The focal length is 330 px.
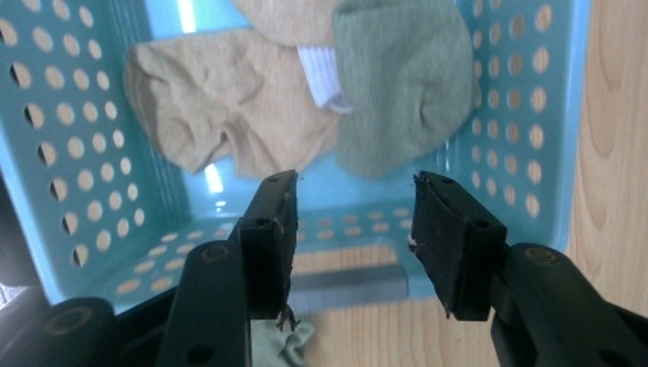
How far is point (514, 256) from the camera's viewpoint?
0.068 meters

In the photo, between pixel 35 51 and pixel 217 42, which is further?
pixel 217 42

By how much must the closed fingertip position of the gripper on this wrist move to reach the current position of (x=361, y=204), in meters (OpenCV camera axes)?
(0.015, 0.007, 0.097)

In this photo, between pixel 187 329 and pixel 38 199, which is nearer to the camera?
pixel 187 329

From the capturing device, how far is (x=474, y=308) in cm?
7.8

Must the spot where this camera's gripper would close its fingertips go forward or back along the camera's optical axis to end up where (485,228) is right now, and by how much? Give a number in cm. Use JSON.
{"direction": "back", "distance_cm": 4.0}

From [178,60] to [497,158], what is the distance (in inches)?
6.96

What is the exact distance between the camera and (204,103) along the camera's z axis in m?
0.185

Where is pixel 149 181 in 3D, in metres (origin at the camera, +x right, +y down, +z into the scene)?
(-0.105, -0.001, 0.199)

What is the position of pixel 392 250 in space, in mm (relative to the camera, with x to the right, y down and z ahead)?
(34, 34, 167)

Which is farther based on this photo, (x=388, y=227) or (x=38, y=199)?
(x=388, y=227)

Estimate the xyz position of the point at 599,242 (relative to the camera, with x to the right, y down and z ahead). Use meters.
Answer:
(0.193, 0.041, 0.230)

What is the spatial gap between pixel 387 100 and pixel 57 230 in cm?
15.0

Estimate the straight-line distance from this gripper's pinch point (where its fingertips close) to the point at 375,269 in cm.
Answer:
4.9

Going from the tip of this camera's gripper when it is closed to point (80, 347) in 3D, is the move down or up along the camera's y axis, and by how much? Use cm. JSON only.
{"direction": "down", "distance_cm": 1.8}

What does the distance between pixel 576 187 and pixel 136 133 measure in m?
0.279

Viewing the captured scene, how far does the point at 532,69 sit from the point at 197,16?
165mm

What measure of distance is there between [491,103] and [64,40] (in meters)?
0.201

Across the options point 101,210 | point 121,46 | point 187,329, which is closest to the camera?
point 187,329

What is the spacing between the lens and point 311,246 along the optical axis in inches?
6.73

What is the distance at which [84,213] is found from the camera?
0.489ft

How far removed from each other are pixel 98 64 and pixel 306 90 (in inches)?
4.17

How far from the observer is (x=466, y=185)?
200mm

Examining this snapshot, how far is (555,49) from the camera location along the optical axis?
4.77 inches

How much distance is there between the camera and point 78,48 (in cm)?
15.4

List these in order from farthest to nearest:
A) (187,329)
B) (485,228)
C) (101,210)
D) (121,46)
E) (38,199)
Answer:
(121,46) → (101,210) → (38,199) → (485,228) → (187,329)

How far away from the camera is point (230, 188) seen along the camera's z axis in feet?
0.671
